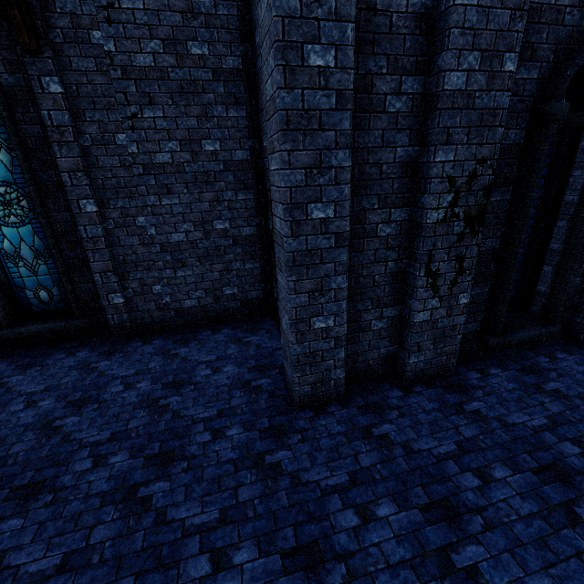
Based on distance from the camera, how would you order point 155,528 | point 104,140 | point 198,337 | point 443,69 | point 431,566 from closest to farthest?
point 431,566, point 155,528, point 443,69, point 104,140, point 198,337

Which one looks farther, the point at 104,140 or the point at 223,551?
the point at 104,140

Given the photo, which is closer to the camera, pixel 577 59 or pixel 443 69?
pixel 443 69

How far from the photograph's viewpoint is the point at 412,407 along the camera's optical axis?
14.5 ft

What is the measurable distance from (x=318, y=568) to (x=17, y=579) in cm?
279

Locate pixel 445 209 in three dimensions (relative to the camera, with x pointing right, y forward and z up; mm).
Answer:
(2033, 3861, 1092)

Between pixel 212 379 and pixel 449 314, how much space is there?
4127 mm

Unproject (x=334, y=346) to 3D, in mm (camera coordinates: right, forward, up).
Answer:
(614, 4223, -785)

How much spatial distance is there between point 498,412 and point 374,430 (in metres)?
1.87

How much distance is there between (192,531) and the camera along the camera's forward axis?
3004mm

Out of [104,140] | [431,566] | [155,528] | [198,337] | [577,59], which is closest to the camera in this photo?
[431,566]

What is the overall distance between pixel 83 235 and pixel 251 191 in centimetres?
345

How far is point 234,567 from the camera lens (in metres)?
2.72

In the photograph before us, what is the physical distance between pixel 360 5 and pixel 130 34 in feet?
13.6

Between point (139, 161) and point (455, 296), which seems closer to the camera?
point (455, 296)

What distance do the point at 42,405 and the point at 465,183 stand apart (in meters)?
7.23

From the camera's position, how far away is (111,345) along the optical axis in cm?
646

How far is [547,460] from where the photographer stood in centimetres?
354

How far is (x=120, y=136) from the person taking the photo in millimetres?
5391

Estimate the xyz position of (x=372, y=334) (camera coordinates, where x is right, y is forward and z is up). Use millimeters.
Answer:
(1297, 4691, -682)

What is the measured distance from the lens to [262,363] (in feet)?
18.3

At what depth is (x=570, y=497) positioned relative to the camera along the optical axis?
3139 millimetres

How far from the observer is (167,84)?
208 inches
